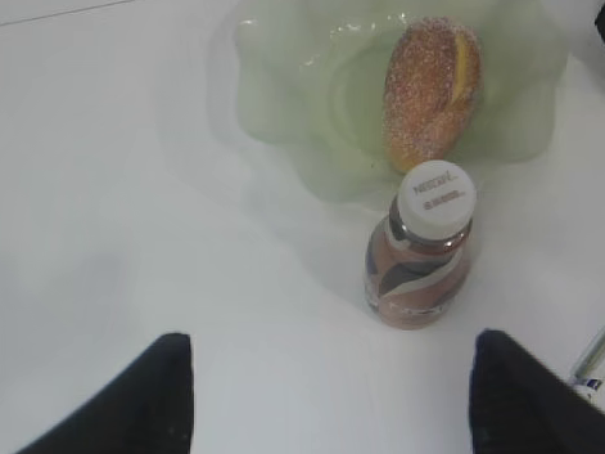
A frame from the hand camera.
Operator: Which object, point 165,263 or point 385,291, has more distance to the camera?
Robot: Point 165,263.
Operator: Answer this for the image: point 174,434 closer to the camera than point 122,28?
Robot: Yes.
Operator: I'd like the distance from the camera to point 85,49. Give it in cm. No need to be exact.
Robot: Approximately 49 cm.
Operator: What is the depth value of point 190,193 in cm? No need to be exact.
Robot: Approximately 45 cm.
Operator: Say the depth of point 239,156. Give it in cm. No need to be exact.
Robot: Approximately 46 cm.
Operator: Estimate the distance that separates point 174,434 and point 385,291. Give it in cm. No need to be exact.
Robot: Approximately 24 cm.
